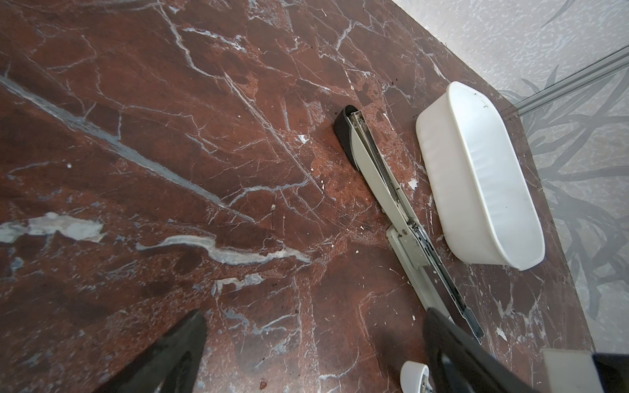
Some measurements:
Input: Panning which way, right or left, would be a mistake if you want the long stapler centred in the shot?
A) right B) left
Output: B
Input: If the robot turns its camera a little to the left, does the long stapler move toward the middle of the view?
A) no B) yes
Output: A
